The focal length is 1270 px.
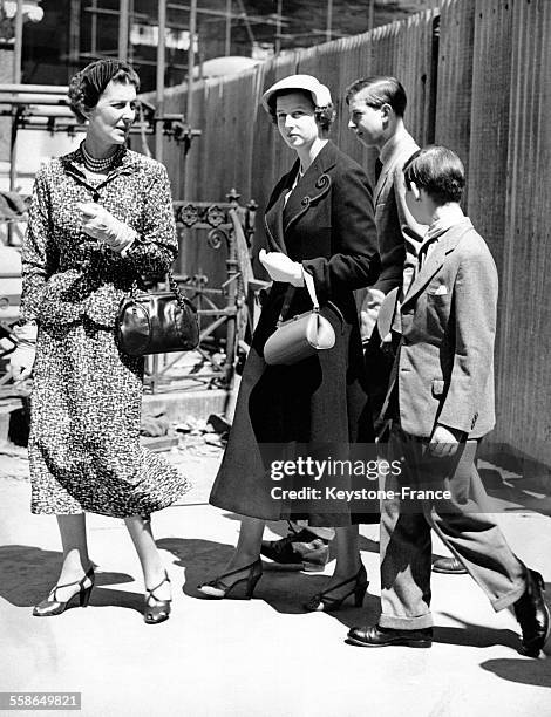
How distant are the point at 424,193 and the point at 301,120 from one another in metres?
0.72

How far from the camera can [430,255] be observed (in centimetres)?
435

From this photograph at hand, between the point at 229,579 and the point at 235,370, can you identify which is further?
the point at 235,370

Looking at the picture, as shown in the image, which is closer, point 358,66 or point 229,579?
point 229,579

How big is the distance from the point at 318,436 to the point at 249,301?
14.5 feet

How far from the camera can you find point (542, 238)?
6.87m

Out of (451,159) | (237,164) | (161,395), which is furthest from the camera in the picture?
(237,164)

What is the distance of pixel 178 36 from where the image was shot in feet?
96.2

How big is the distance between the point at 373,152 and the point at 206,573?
14.2 feet

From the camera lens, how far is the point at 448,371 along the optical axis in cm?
429

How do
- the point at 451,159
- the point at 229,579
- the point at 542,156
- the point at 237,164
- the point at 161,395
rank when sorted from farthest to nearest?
1. the point at 237,164
2. the point at 161,395
3. the point at 542,156
4. the point at 229,579
5. the point at 451,159

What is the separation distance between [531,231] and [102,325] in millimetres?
3098

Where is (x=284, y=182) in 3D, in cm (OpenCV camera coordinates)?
(4, -70, 508)

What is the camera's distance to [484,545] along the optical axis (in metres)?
4.32

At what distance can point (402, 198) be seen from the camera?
5.12 metres

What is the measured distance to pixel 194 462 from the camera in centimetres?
799

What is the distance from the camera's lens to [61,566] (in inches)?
217

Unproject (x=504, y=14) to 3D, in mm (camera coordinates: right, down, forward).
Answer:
(1323, -1986, 7352)

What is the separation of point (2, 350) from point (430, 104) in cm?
357

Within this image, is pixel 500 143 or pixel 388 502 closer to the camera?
pixel 388 502

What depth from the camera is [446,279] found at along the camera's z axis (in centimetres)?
425

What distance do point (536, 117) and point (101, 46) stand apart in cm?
2357

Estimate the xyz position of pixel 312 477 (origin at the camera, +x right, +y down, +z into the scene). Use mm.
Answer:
(140, 451, 4824)
